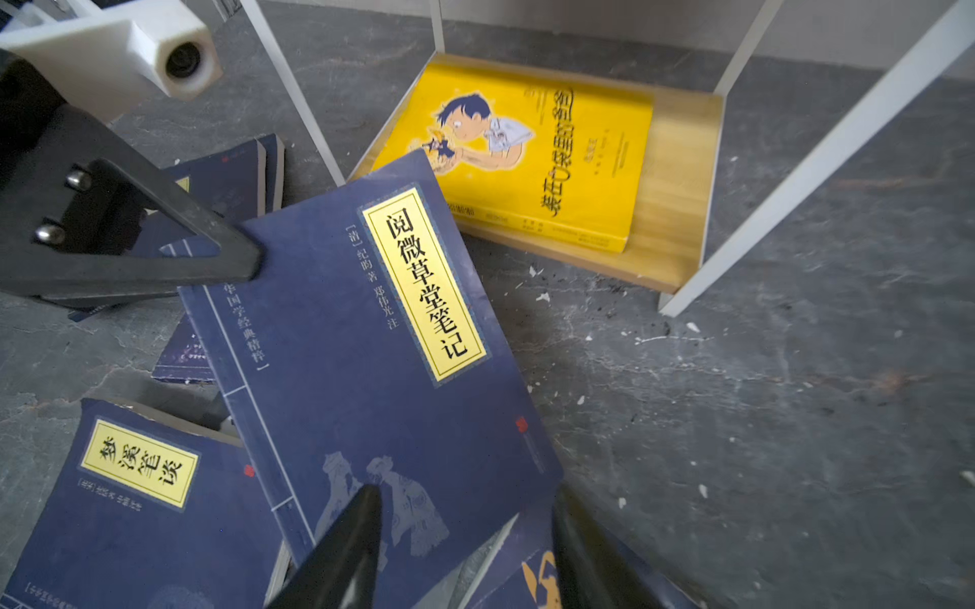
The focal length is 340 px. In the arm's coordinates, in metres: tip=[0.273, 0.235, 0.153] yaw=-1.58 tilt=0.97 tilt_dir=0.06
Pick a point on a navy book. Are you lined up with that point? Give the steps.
Navy book: at (363, 364)
Going straight down, the gripper lands at: (487, 502)
Error right in the picture ≈ -0.058 m
Error up in the picture ≈ 0.054 m
Picture right, in the arm's axes = (cos(yaw), sin(yaw)) = (cos(-1.58), sin(-1.58)) = (-0.009, -1.000)
Picture up, in the arm's axes = (-sin(yaw), cos(yaw)) = (1.000, -0.009)
Move = error right × picture right + error up × picture up = -0.058 × (-0.009, -1.000) + 0.054 × (1.000, -0.009) = (0.055, 0.058) m
Target = tip + move = (0.273, 0.235) + (0.055, 0.058) = (0.328, 0.293) m
Length of the move = √(0.055² + 0.058²) = 0.080 m
Lined up (within 0.02 m)? 0.080 ≥ 0.02, so no
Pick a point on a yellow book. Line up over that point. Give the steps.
Yellow book: at (533, 146)
Going straight down, the gripper lands at: (487, 502)
Error right in the picture ≈ 0.041 m
Error up in the picture ≈ 0.239 m
Picture right, in the arm's axes = (cos(yaw), sin(yaw)) = (cos(-1.58), sin(-1.58)) = (-0.009, -1.000)
Picture up, in the arm's axes = (-sin(yaw), cos(yaw)) = (1.000, -0.009)
Move = error right × picture right + error up × picture up = 0.041 × (-0.009, -1.000) + 0.239 × (1.000, -0.009) = (0.239, -0.043) m
Target = tip + move = (0.273, 0.235) + (0.239, -0.043) = (0.512, 0.192) m
Length of the move = √(0.239² + (-0.043)²) = 0.243 m
Lined up before the move (within 0.02 m)? 0.243 ≥ 0.02, so no
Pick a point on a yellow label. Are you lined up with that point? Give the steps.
Yellow label: at (397, 221)
Going straight down, the gripper lands at: (487, 502)
Error right in the picture ≈ -0.042 m
Error up in the picture ≈ 0.121 m
Picture right, in the arm's axes = (cos(yaw), sin(yaw)) = (cos(-1.58), sin(-1.58)) = (-0.009, -1.000)
Picture up, in the arm's axes = (-sin(yaw), cos(yaw)) = (1.000, -0.009)
Move = error right × picture right + error up × picture up = -0.042 × (-0.009, -1.000) + 0.121 × (1.000, -0.009) = (0.121, 0.041) m
Target = tip + move = (0.273, 0.235) + (0.121, 0.041) = (0.394, 0.276) m
Length of the move = √(0.121² + 0.041²) = 0.128 m
Lined up (within 0.02 m)? 0.128 ≥ 0.02, so no
